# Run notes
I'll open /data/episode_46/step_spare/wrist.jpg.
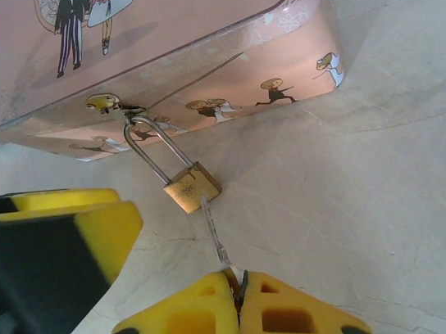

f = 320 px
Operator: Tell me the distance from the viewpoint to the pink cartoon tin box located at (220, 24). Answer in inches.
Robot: 5.4 inches
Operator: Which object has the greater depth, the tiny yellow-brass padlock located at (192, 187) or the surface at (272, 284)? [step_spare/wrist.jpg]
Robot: the tiny yellow-brass padlock located at (192, 187)
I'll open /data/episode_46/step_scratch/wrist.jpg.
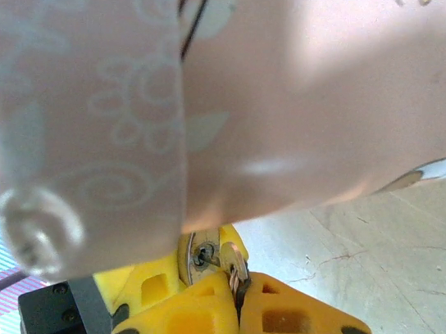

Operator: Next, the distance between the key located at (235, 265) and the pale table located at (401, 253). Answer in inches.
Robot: 2.8 inches
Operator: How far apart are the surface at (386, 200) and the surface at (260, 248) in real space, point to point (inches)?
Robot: 5.1 inches
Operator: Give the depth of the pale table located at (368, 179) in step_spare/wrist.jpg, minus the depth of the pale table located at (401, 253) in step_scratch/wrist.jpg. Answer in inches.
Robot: 2.1 inches
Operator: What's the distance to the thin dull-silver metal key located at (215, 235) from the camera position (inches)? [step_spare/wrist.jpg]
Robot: 8.3 inches
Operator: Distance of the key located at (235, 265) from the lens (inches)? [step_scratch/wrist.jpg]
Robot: 3.5 inches
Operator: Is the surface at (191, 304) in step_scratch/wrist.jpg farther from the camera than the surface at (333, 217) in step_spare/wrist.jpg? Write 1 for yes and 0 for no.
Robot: 0
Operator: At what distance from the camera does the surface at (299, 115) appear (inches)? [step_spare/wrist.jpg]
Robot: 8.0 inches
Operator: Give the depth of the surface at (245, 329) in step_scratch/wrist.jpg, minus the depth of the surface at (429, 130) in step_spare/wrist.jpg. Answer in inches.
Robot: -4.0 inches
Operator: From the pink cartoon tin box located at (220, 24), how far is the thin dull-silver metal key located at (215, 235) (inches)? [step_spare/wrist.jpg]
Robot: 5.1 inches
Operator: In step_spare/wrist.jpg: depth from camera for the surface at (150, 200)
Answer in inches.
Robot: 9.9 inches
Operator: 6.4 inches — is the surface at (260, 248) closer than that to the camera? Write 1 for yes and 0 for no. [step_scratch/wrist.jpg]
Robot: 0
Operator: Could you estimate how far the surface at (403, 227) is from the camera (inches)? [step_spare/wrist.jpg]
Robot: 6.3 inches
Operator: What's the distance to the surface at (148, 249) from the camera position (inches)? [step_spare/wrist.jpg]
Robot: 9.5 inches
